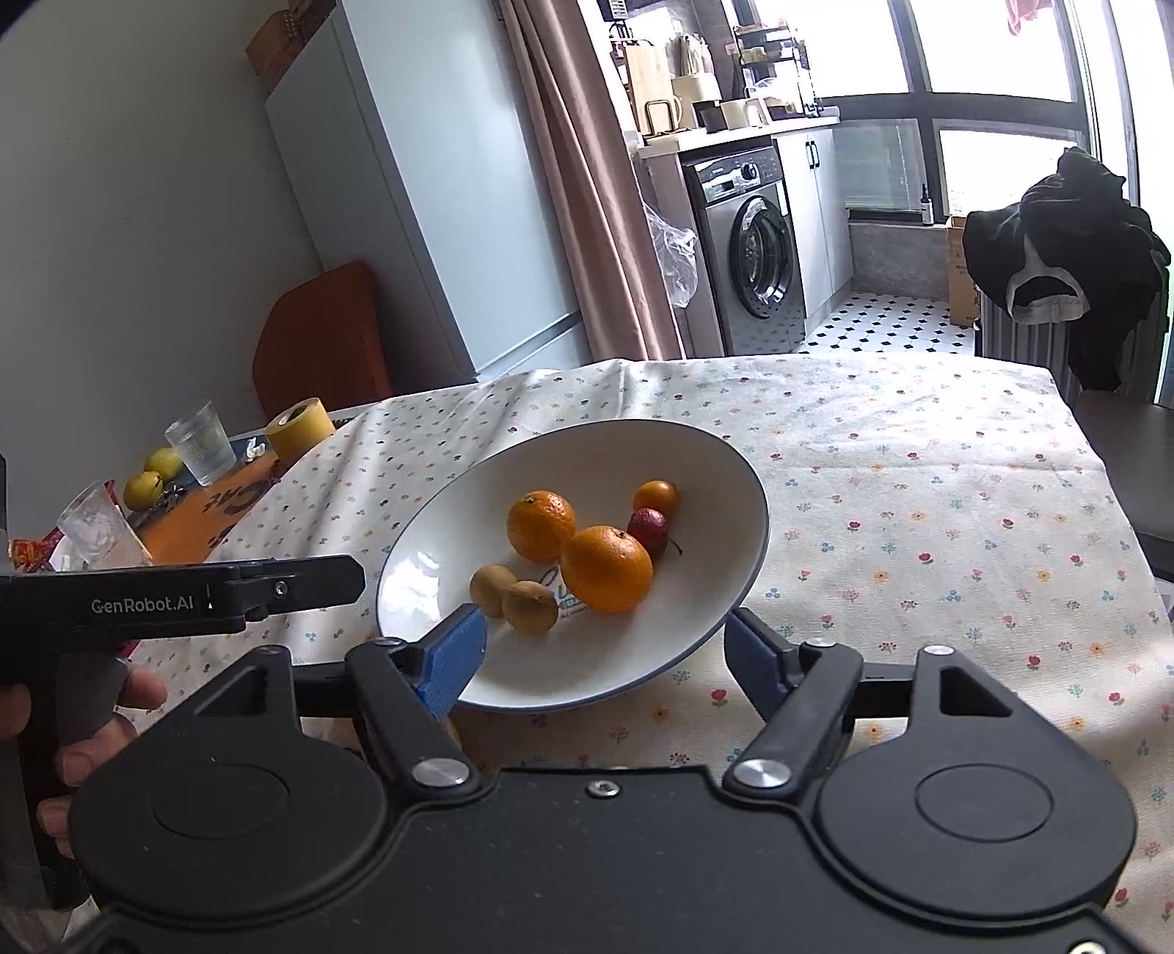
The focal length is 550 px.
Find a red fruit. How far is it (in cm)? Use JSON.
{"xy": [650, 528], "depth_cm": 28.6}
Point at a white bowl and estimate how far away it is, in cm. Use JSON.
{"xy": [593, 654], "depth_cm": 24.9}
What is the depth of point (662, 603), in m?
0.264
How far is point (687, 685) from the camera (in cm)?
22.6
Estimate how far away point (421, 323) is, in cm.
108.9
